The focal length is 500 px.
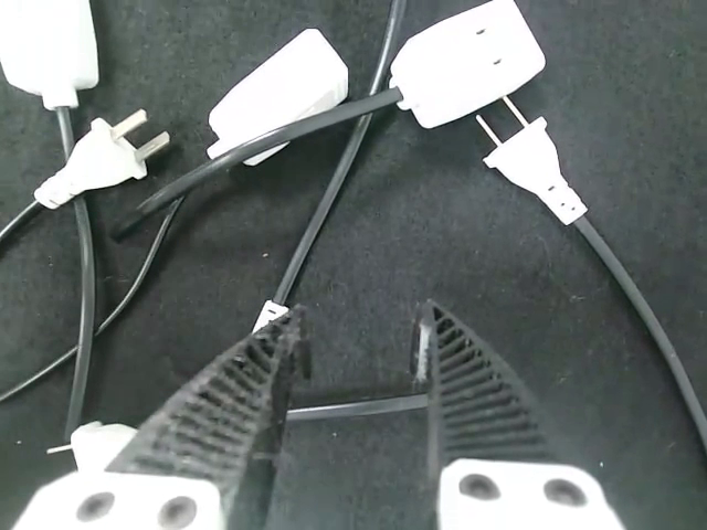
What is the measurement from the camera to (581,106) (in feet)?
0.63

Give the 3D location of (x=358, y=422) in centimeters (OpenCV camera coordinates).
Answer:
(0.4, 6.2, 19.1)

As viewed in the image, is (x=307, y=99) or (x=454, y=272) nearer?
(x=307, y=99)

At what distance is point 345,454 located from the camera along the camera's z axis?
19.1 cm

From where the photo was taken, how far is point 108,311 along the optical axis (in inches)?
7.64

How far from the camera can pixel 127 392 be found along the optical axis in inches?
7.60

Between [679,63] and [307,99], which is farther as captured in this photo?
[679,63]

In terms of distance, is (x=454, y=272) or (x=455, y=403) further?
(x=454, y=272)

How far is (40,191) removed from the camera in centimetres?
18.6

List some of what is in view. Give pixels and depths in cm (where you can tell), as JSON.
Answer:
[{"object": "plug", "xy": [530, 160], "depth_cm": 18.3}, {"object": "black cable", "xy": [344, 410]}, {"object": "socket", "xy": [470, 61], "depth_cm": 17.1}]

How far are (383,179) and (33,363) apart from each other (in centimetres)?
15.3

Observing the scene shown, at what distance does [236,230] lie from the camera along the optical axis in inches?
7.64

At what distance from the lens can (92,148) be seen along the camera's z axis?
18.0 centimetres

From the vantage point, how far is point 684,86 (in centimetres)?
19.2

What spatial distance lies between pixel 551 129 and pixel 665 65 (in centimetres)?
5.0

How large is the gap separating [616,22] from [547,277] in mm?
102

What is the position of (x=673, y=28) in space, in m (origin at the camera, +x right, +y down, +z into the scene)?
(0.126, -0.089, 0.192)

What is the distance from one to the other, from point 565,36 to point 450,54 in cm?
5.6
